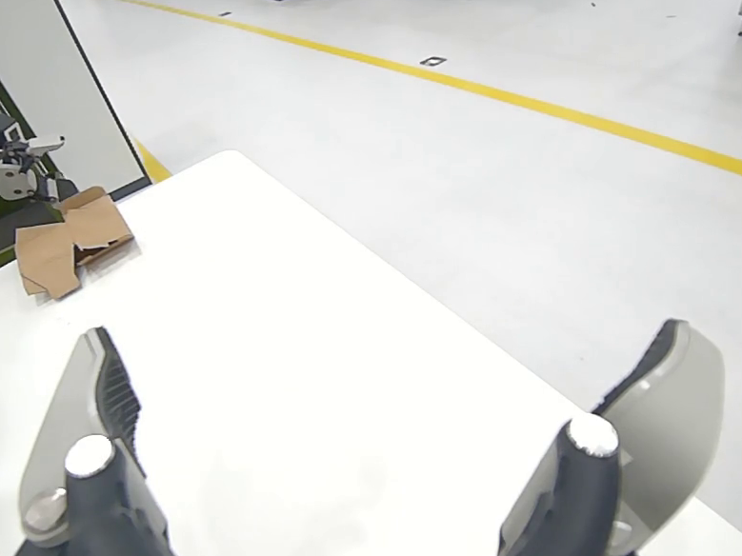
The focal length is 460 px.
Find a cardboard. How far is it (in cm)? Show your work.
Location: (93, 226)
Edges: (21, 274), (121, 215)
Span in pixels = √((121 - 21)² + (274 - 215)²) = 116 px
True span ≈ 15.2 cm
Distance = focal length · true span / span in pixels = 460 · 15.2 / 116 = 60.3 cm
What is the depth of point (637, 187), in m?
1.518
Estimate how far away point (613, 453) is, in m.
0.074
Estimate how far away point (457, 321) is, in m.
0.464
